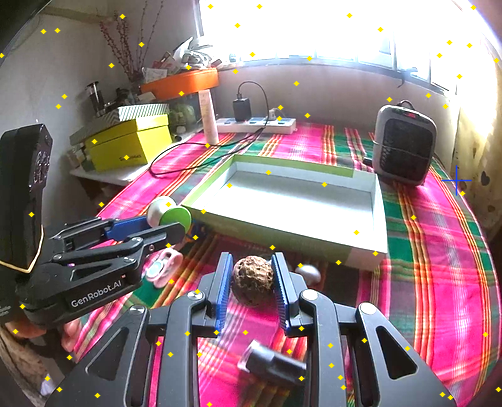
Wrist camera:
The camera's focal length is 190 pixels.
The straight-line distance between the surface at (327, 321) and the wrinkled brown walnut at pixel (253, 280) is 4.9 cm.
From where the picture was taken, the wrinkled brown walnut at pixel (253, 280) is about 10.0 cm away.
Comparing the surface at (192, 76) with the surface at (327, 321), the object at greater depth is the surface at (192, 76).
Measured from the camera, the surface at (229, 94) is 64.8 cm away.
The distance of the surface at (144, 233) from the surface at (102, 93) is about 110.5 cm.
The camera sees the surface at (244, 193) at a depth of 29.6 cm.
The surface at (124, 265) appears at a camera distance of 8.4 cm.
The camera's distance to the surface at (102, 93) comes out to 66.3 cm.
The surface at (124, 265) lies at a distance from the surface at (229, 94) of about 73.8 cm.
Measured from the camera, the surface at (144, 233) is 12.6 cm away.
